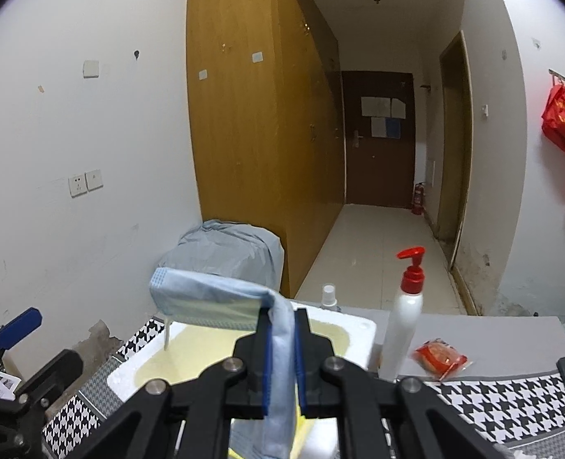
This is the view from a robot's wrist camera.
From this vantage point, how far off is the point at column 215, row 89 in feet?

About 4.2 feet

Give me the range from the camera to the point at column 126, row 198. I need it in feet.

About 3.4 feet

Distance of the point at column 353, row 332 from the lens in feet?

About 0.6 feet

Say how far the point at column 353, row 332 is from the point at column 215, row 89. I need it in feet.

About 4.8 feet

